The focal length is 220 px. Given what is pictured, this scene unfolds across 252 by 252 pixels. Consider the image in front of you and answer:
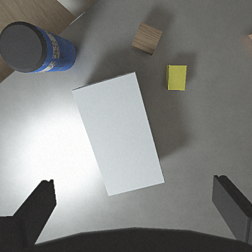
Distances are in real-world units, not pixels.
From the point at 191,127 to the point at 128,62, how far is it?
16.1 centimetres

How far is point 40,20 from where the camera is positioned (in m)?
0.917

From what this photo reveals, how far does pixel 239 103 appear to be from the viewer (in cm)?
37.4

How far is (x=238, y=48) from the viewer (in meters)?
0.351

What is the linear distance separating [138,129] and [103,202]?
0.667 ft

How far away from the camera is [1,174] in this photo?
0.425 meters

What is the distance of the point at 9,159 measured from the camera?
41.6cm

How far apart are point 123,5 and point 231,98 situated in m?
0.239

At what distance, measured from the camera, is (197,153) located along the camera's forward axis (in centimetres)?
40.1

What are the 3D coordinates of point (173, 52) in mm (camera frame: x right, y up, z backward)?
(79, 121, -356)

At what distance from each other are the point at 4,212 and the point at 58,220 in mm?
113

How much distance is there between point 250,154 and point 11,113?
1.459 feet

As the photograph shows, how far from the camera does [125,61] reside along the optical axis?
0.362 m

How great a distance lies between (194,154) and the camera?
0.402 m

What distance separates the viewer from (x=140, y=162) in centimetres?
32.4

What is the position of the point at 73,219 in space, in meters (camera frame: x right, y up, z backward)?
(-0.107, -0.193, -0.447)

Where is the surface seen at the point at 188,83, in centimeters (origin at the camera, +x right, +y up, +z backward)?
(10.7, 7.4, -36.8)
